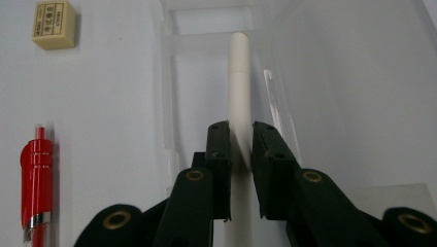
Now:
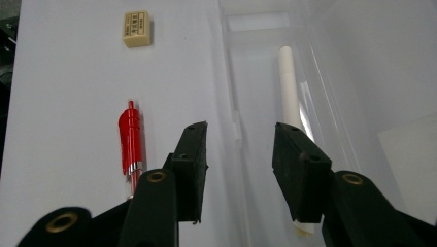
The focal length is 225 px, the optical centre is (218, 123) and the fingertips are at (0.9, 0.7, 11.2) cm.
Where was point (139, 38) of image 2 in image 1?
[55, 39]
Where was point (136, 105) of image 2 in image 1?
[49, 132]
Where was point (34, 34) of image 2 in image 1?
out of view
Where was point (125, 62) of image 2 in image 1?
[39, 70]
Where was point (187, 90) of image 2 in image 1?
[117, 109]
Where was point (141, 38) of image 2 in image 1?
[58, 39]
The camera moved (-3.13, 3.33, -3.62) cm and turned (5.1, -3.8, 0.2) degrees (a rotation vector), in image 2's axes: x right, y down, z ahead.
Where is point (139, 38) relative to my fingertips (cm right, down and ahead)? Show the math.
Match in image 1: (55, 39)
Lens distortion: small
With the camera's turn undone = (55, 39) rotated by (-5.1, 3.8, -0.2) degrees = (81, 65)
Parallax in x = 81 − 139 = -58 px
Pixels from centre = 81 − 218 = -137 px
Depth = (focal length × move right − pixels from centre × move ahead) / parallax = (225 × (-3.13) − (-137) × (-3.62)) / (-58) = (-704.25 − 495.94) / (-58) = -1200.19 / (-58) = 20.7 cm
Right of the camera = (x − centre x) × depth / focal length = (139 − 218) × 20.7 / 225 = -7.3 cm
Down from the camera = (y − centre y) × depth / focal length = (38 − 123) × 20.7 / 225 = -7.8 cm
From the fingertips = (right, down, depth) − fingertips = (-7.3, -7.8, 20.7) − (0.9, 0.7, 11.2) = (-8.2, -8.5, 9.5) cm
Between the fingers? no
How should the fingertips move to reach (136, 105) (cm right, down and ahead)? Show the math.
Match in image 1: (49, 132)
Lens distortion: small
With the camera's turn undone = (49, 132) rotated by (-5.1, 3.8, -0.2) degrees = (70, 152)
Parallax in x = 70 − 136 = -66 px
Pixels from centre = 70 − 218 = -148 px
Depth = (focal length × move right − pixels from centre × move ahead) / parallax = (225 × (-3.13) − (-148) × (-3.62)) / (-66) = (-704.25 − 535.76) / (-66) = -1240.01 / (-66) = 18.8 cm
Right of the camera = (x − centre x) × depth / focal length = (136 − 218) × 18.8 / 225 = -6.9 cm
Down from the camera = (y − centre y) × depth / focal length = (105 − 123) × 18.8 / 225 = -1.5 cm
From the fingertips = (right, down, depth) − fingertips = (-6.9, -1.5, 18.8) − (0.9, 0.7, 11.2) = (-7.8, -2.2, 7.6) cm
Between the fingers? no
